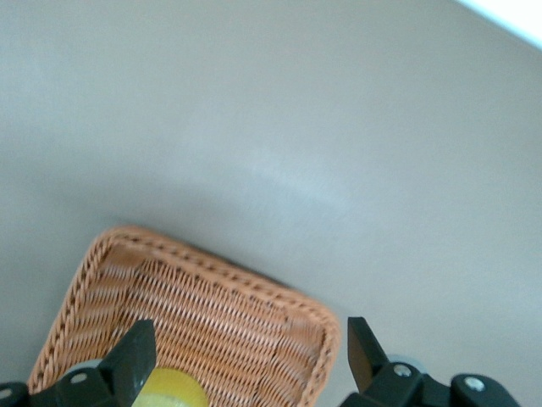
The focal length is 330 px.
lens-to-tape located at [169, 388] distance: 32.2 cm
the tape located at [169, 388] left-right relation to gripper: left
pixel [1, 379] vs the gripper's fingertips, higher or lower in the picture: lower
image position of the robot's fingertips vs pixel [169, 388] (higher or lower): higher
